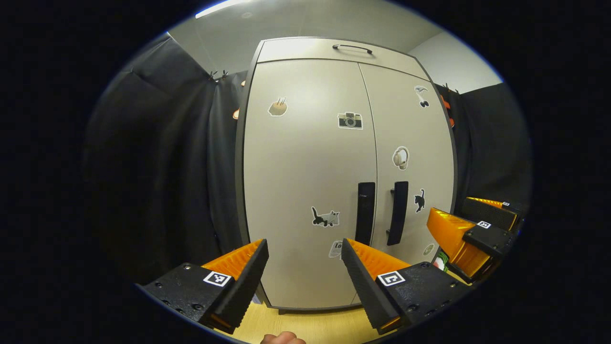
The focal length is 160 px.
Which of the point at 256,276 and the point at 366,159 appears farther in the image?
the point at 366,159

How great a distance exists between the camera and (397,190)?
8.69 inches

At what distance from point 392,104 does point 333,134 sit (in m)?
0.168

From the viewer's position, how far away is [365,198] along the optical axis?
230mm

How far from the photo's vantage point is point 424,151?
26.4cm

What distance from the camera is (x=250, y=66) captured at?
0.848ft

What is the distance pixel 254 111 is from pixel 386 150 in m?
0.270

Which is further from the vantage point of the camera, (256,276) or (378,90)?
(378,90)

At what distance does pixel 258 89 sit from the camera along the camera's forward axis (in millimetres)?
261

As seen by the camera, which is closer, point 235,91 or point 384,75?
point 384,75

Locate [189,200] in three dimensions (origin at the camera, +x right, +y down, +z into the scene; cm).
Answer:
(-54.7, 14.1, 55.5)

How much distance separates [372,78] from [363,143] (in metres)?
0.196

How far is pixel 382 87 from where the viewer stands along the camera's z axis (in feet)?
0.872

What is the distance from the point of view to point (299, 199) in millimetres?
262

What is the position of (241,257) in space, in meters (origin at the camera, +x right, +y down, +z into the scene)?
(-0.053, 0.078, 0.099)

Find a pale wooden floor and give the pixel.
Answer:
(315, 325)

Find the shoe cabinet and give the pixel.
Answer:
[310,190]

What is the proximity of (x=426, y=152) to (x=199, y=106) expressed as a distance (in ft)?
3.157

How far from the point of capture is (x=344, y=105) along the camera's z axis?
0.264 meters
